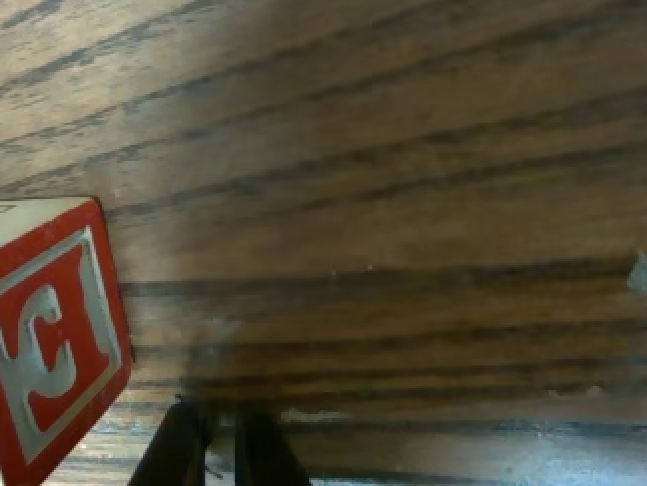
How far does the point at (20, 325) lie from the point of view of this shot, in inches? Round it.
3 inches

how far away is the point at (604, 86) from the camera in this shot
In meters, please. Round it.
0.07 meters

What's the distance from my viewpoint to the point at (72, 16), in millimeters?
82 millimeters

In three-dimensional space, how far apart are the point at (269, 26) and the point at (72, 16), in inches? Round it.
1 inch

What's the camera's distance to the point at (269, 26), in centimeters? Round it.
8 centimeters

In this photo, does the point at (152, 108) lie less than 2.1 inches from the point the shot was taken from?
no

